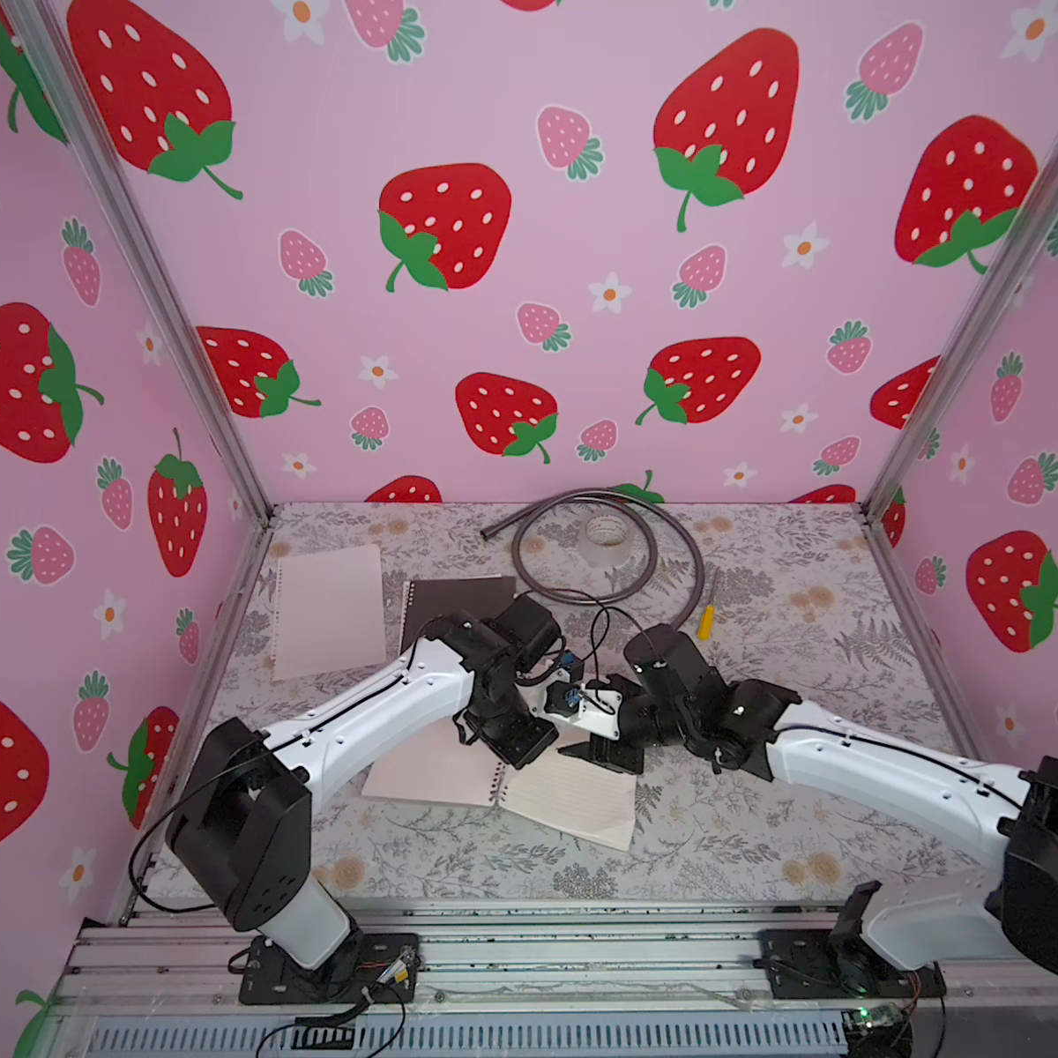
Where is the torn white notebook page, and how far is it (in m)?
(329, 606), 1.096 m
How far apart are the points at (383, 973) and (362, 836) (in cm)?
17.4
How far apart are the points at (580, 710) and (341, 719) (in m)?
0.265
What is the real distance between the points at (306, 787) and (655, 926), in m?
0.534
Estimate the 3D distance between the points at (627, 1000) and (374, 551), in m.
0.793
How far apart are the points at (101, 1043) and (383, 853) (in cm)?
34.5
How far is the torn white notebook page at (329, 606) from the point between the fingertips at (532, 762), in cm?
48.4
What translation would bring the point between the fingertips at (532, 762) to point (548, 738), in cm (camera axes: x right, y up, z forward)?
1.9, 5.4, -9.1
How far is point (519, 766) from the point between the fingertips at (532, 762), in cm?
10.9
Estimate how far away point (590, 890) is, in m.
0.813
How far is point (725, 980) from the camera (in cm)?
74.8
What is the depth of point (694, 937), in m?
0.786
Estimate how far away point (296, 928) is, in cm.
56.9
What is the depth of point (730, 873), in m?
0.826
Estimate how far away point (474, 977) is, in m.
0.758
